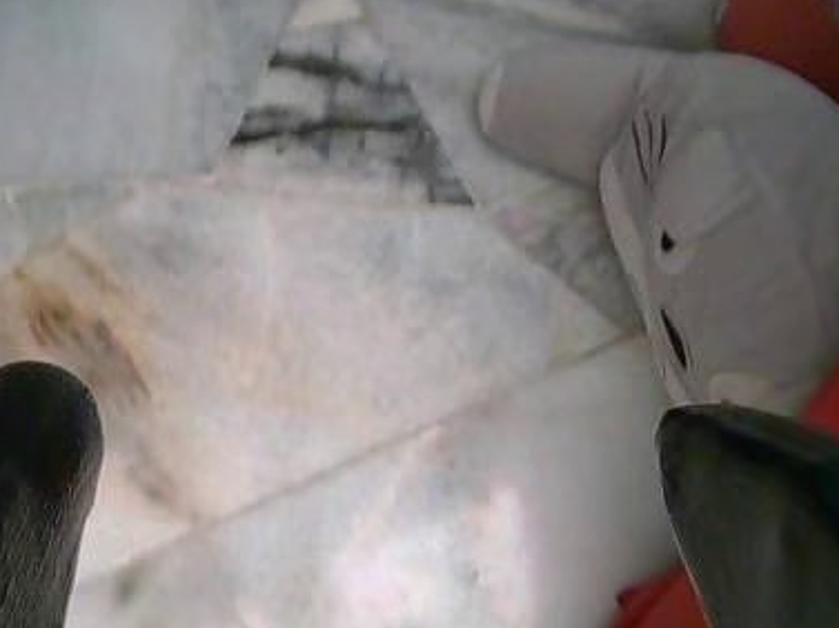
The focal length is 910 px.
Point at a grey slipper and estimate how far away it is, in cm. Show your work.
Location: (735, 234)
Edge pixels: (619, 256), (833, 105)
Apparent size = √((833 − 619)² + (256 − 105)²) = 262 px
Actual size ≈ 16.6 cm
Depth = focal length × actual size / apparent size = 910 × 16.6 / 262 = 57.7 cm
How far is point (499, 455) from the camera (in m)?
0.68
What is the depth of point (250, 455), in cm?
68.0
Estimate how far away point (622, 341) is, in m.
0.71
